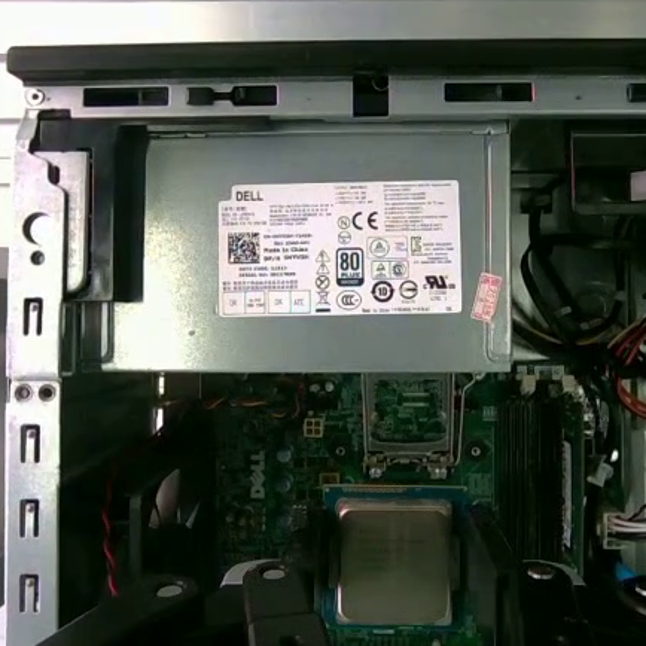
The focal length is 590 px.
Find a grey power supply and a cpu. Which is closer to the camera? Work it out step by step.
Grey power supply: pixel (317, 255), depth ≈ 19.0 cm
Cpu: pixel (393, 560), depth ≈ 15.1 cm
Depths: 15.1 < 19.0
Closer: cpu
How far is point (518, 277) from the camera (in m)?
0.335
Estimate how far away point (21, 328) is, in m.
0.175
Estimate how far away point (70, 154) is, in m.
0.179
